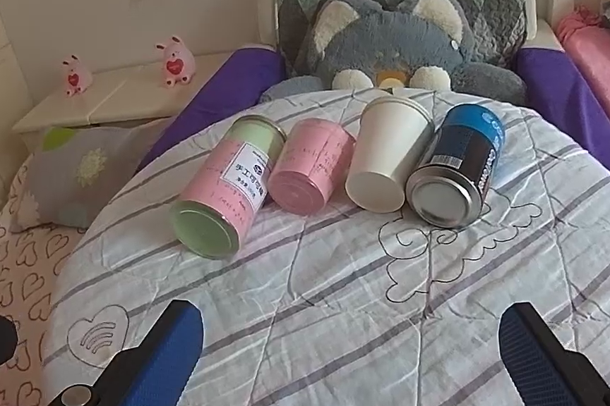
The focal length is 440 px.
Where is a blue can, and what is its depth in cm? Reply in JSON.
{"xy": [459, 165], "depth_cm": 32.8}
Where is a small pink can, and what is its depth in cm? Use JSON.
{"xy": [312, 165], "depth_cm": 36.8}
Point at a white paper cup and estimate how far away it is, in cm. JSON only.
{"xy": [388, 154], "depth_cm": 36.5}
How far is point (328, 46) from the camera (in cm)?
101.4
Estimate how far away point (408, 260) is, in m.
0.339
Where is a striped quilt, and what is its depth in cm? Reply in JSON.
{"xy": [357, 345], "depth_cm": 28.5}
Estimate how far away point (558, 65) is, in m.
0.883
